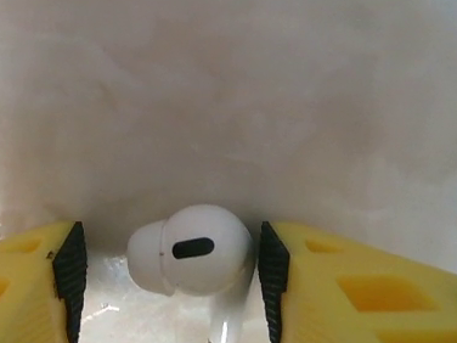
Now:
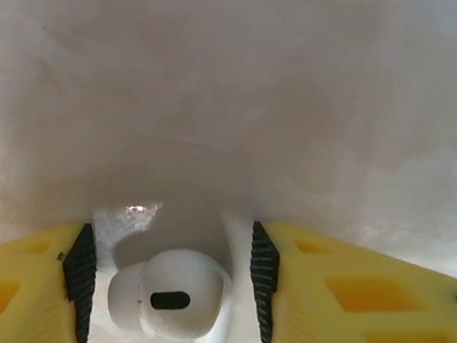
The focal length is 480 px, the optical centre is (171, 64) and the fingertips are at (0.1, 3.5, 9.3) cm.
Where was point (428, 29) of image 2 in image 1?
out of view
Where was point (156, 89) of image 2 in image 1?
[204, 106]
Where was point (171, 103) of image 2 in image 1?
[219, 120]
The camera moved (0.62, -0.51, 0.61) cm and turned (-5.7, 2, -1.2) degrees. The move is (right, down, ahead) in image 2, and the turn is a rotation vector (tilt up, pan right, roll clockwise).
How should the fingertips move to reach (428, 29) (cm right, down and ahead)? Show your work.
Match in image 1: out of view, so can't triangulate
Depth ≈ 8.1 cm
Right of the camera = (x - centre x) · depth / focal length = (428 - 171) · 8.1 / 480 = 4.3 cm
Down from the camera = (y - centre y) · depth / focal length = (29 - 64) · 8.1 / 480 = -0.6 cm
Offset = (right, down, depth) - fingertips = (4.3, -0.6, 8.1) - (0.1, 3.5, 9.3) = (4.2, -4.1, -1.2) cm
Between the fingers? no
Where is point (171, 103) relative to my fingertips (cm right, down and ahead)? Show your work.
Match in image 1: (219, 120)
Lens distortion: small
With the camera's turn undone = (219, 120) rotated by (5.7, -2, 1.2) degrees = (201, 73)
Parallax in x = 201 - 171 = 30 px
Pixels from centre = 201 - 171 = 30 px
Depth = (focal length · move right - pixels from centre · move ahead) / parallax = (480 · 0.62 - 30 · 0.61) / 30 = (297.6 - 18.3) / 30 = 279.3 / 30 = 9.3 cm
Right of the camera = (x - centre x) · depth / focal length = (171 - 171) · 9.3 / 480 = 0.0 cm
Down from the camera = (y - centre y) · depth / focal length = (103 - 64) · 9.3 / 480 = 0.8 cm
Offset = (right, down, depth) - fingertips = (0.0, 0.8, 9.3) - (0.1, 3.5, 9.3) = (-0.1, -2.7, 0.0) cm
Between the fingers? no
